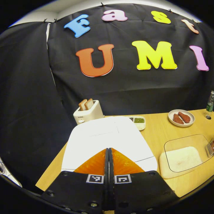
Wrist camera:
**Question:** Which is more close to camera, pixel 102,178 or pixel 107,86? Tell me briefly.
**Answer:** pixel 102,178

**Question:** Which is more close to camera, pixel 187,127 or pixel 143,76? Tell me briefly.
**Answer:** pixel 187,127

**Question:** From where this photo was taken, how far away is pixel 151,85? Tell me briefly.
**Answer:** I'd say 63.9 cm.

